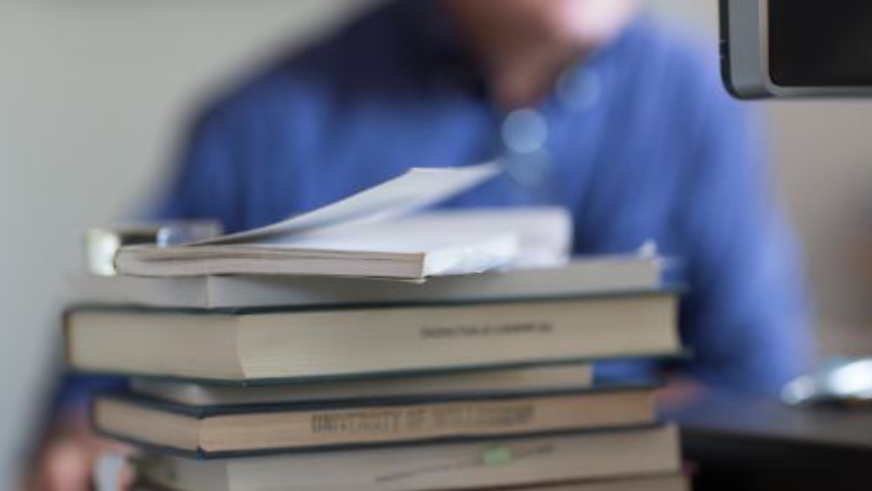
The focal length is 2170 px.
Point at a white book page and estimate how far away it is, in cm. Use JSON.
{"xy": [378, 203], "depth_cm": 88.9}
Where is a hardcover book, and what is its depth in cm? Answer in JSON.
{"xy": [369, 339], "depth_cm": 86.5}
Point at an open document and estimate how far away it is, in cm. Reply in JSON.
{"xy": [378, 236], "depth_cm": 93.7}
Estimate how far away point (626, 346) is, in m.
0.93
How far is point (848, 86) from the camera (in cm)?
82.8
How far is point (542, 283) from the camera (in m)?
0.91
